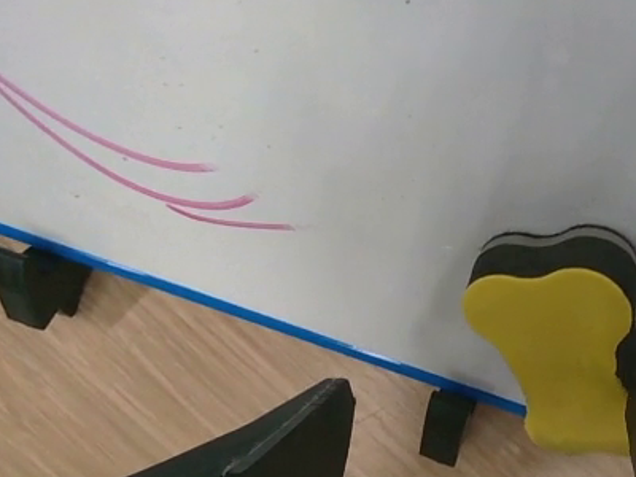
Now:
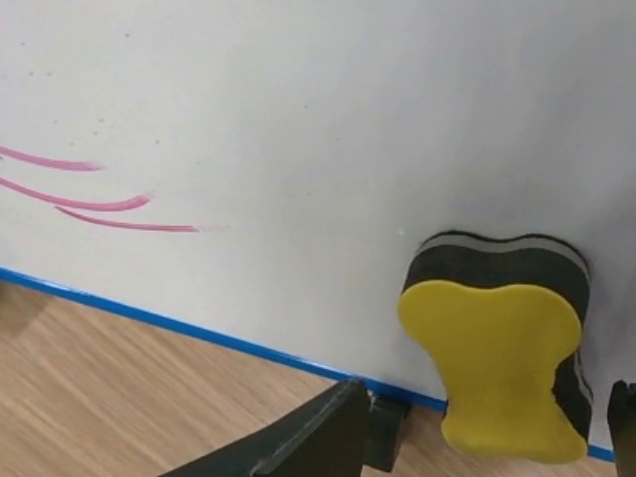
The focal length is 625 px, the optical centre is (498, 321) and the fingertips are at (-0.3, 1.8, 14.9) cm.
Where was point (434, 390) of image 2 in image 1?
[500, 387]
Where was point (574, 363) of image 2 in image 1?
out of view
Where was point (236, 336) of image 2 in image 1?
[314, 330]
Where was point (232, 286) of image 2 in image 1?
[318, 282]
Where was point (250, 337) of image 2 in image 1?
[323, 330]
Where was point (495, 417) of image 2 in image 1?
[559, 413]
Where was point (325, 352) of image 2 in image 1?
[396, 347]
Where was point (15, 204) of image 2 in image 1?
[129, 200]
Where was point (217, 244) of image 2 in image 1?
[307, 242]
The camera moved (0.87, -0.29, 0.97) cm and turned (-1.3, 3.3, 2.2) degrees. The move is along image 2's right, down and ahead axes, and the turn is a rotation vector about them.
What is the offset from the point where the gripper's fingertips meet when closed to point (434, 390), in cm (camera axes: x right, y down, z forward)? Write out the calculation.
Match in image 1: (500, 387)
Lens distortion: small
With the camera's turn undone = (500, 387) rotated by (1.3, -3.3, -2.2) degrees = (466, 373)
Disparity in x = 466 - 434 = 32 px
Pixels from centre = 466 - 498 = -32 px
Depth = (focal length * move right - pixels from centre * move ahead) / disparity = (625 * 0.87 - (-32) * 0.97) / 32 = (543.75 - (-31.04)) / 32 = 574.79 / 32 = 18.0 cm
Right of the camera = (x - centre x) * depth / focal length = (434 - 498) * 18.0 / 625 = -1.8 cm
Down from the camera = (y - centre y) * depth / focal length = (390 - 321) * 18.0 / 625 = 2.0 cm
From the fingertips = (right, down, depth) - fingertips = (-1.8, 2.0, 18.0) - (-0.3, 1.8, 14.9) = (-1.5, 0.2, 3.1) cm
Is that point where the fingertips would close? no
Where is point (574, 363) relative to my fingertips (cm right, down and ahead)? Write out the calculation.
Match in image 1: out of view, so can't triangulate
Depth by eye: about 14.8 cm
Right of the camera = (x - centre x) * depth / focal length = (574 - 498) * 14.8 / 625 = 1.8 cm
Down from the camera = (y - centre y) * depth / focal length = (363 - 321) * 14.8 / 625 = 1.0 cm
From the fingertips = (right, down, depth) - fingertips = (1.8, 1.0, 14.8) - (-0.3, 1.8, 14.9) = (2.1, -0.8, -0.1) cm
Is that point where the fingertips would close? maybe
